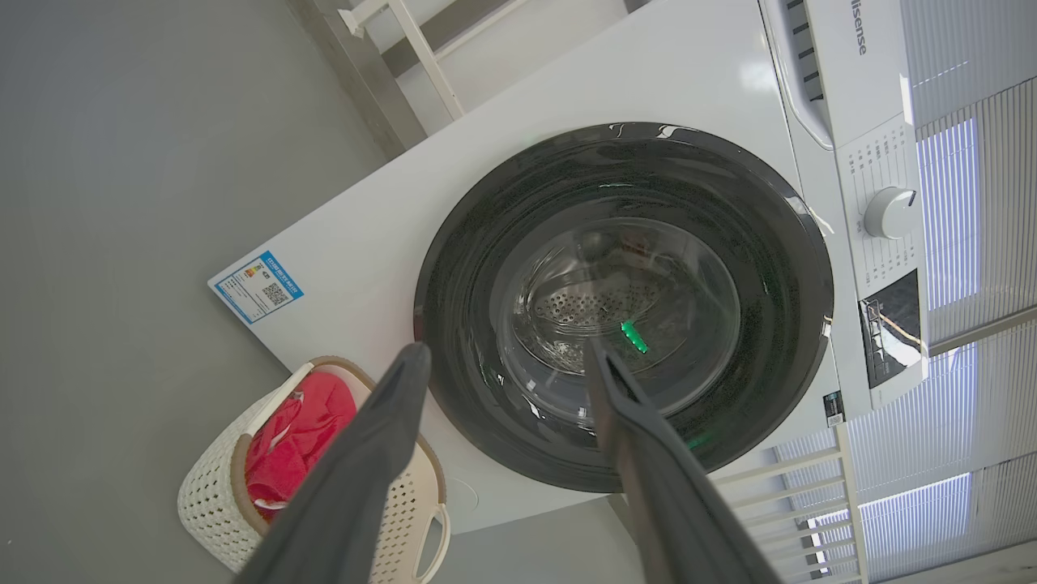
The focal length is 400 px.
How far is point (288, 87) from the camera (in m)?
0.790
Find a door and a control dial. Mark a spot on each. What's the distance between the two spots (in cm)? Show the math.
Door: pixel (486, 244), depth ~ 41.6 cm
Control dial: pixel (888, 212), depth ~ 38.0 cm
Gap in the image plane ~ 39.7 cm
Depth gap = 41.6 - 38.0 = 3.6 cm
Distance = sqrt(gap in the image plane**2 + depth gap**2) = sqrt(39.7**2 + 3.6**2) = 39.9 cm
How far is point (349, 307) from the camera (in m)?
0.493
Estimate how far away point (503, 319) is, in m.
0.499
